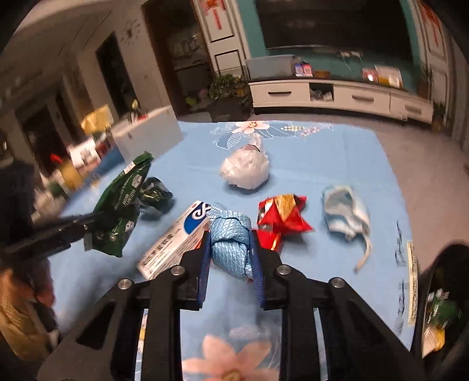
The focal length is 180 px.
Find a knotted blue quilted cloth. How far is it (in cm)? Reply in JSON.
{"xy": [231, 237], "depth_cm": 11.3}
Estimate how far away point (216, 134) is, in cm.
51.6
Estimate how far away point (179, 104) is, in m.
2.717
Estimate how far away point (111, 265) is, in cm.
23.1
